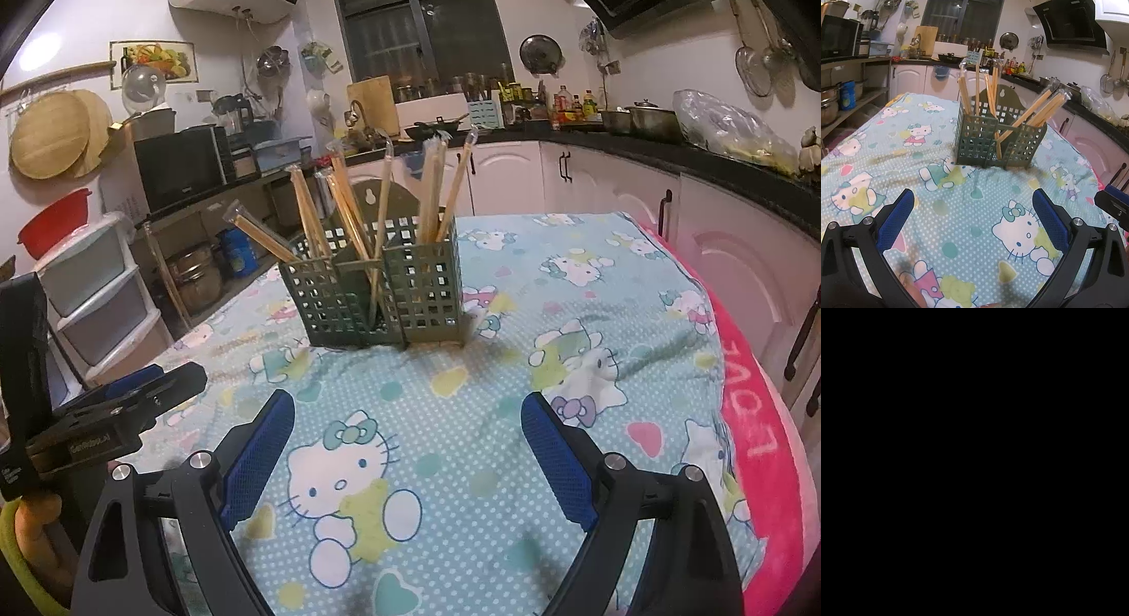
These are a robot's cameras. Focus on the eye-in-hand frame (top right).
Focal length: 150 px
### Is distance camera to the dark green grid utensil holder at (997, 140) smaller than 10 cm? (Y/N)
N

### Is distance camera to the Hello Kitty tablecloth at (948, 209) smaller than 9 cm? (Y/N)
N

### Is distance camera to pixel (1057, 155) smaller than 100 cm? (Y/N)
Y

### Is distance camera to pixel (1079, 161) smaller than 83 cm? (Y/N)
Y

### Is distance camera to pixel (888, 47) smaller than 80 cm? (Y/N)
N

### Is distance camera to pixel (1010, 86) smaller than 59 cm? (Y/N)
N

